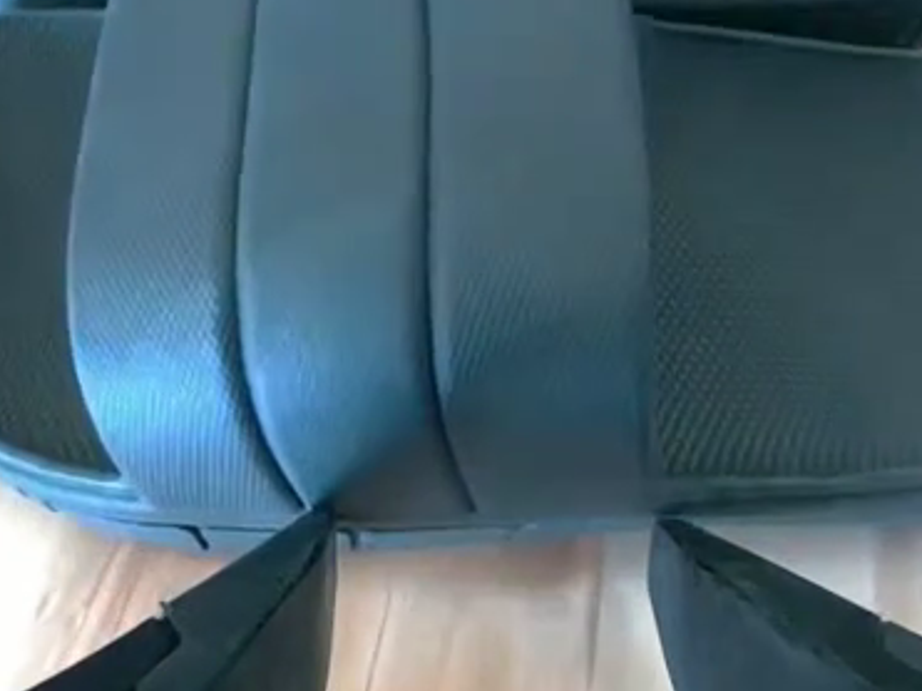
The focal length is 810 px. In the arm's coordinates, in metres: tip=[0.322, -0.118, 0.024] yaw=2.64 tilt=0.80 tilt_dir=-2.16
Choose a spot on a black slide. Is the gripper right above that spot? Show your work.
Black slide: pixel (876, 1)
Spot straight below the gripper: (475, 586)
Gap right in the image ≈ 0.071 m
Gap up in the image ≈ 0.098 m
Image right, in the arm's axes = (cos(yaw), sin(yaw)) = (cos(2.64), sin(2.64)) = (-0.877, 0.481)
Image up, in the arm's axes = (-sin(yaw), cos(yaw)) = (-0.481, -0.877)
Move = gap right × image right + gap up × image up = 0.071 × (-0.877, 0.481) + 0.098 × (-0.481, -0.877) = (-0.109, -0.052) m
Goal = tip + move = (0.322, -0.118) + (-0.109, -0.052) = (0.213, -0.170) m
Length of the move = √((-0.109)² + (-0.052)²) = 0.121 m
Lined up (within 0.02 m)? 0.121 ≥ 0.02, so no
